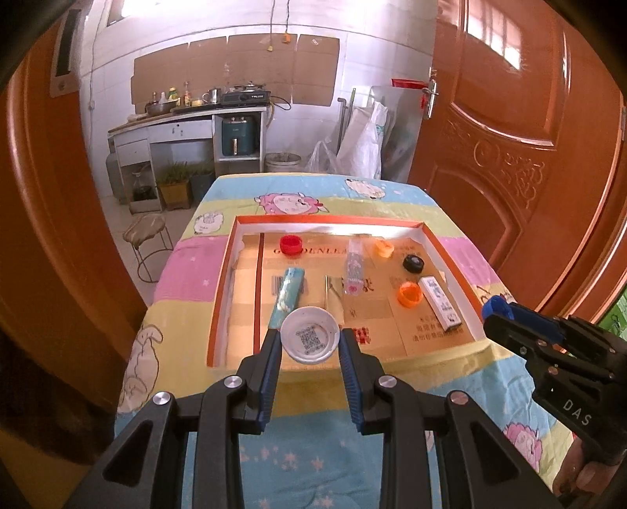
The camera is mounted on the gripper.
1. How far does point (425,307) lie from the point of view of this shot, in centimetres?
It's about 26.8 centimetres away.
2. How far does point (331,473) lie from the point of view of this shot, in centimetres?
It's about 13.8 centimetres away.
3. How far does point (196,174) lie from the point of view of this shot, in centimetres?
It's about 156.0 centimetres away.
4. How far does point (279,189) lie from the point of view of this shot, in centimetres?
It's about 47.9 centimetres away.
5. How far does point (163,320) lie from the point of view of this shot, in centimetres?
It's about 22.0 centimetres away.
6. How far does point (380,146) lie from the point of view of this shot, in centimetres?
It's about 125.7 centimetres away.
